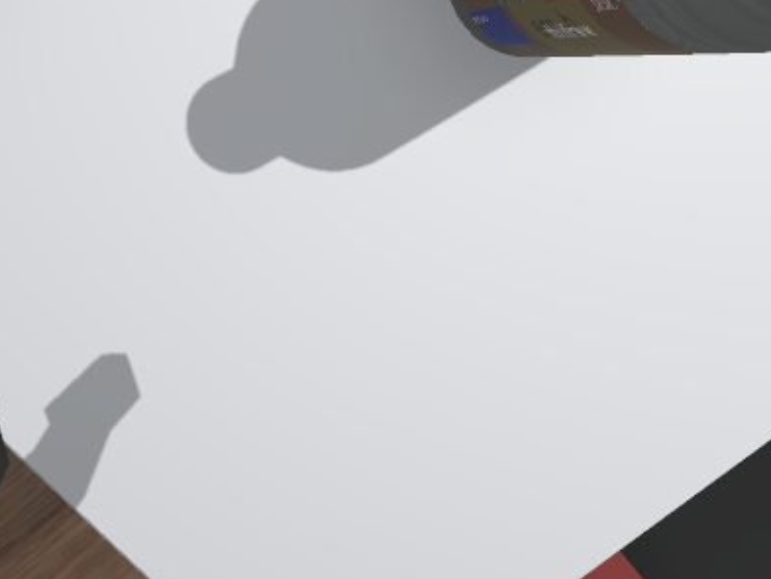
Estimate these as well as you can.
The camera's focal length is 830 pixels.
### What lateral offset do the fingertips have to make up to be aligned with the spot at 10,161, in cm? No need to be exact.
left by 12 cm

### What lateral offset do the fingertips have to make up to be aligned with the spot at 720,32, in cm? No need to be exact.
right by 7 cm

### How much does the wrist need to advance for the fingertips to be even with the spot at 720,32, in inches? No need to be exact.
approx. 3 in

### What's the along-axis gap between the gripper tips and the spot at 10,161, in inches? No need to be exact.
approx. 7 in

